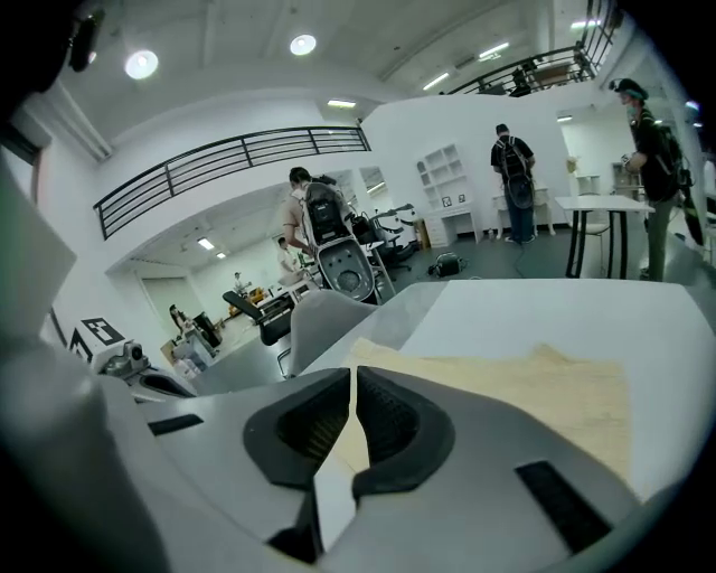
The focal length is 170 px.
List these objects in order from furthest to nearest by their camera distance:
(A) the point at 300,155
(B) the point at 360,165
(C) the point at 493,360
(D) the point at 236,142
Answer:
(B) the point at 360,165
(A) the point at 300,155
(D) the point at 236,142
(C) the point at 493,360

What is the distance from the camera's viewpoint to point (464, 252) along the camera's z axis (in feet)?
8.44

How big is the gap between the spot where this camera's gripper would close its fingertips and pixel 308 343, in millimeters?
689

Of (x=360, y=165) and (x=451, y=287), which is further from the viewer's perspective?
(x=360, y=165)

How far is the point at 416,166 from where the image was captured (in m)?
3.17

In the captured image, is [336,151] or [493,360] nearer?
[493,360]

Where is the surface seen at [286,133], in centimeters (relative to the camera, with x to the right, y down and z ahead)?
(-149.0, -332.3, 287.2)

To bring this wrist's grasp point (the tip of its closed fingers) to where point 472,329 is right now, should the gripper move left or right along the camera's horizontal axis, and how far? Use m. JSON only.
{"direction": "right", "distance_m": 0.259}

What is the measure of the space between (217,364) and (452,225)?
565.3 centimetres

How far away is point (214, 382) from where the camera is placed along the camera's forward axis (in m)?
2.02

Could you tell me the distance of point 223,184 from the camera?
7.482ft

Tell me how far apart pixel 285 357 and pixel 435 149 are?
14.784ft

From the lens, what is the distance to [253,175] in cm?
254.7

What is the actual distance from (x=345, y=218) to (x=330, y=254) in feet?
0.94

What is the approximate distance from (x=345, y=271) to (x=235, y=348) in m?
3.34

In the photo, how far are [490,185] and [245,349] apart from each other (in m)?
5.48

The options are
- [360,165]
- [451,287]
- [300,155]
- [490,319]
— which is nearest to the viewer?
[490,319]

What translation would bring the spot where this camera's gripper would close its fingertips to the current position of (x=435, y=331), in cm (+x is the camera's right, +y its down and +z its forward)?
(19.4, 5.8, 25.2)

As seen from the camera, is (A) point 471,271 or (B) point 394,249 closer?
(A) point 471,271

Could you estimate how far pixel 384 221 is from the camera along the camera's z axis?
3394 millimetres

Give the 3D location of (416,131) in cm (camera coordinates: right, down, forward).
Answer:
(134.5, -326.9, 278.4)

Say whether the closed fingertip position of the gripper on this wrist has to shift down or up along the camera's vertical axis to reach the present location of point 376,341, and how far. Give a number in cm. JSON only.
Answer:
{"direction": "down", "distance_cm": 9.6}

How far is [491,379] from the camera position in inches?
7.57

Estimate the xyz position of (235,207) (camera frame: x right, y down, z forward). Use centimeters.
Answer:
(-248.1, -158.7, 293.9)

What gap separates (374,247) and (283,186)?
8.538 feet

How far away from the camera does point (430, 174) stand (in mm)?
3038

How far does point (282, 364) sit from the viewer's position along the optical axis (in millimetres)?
1787
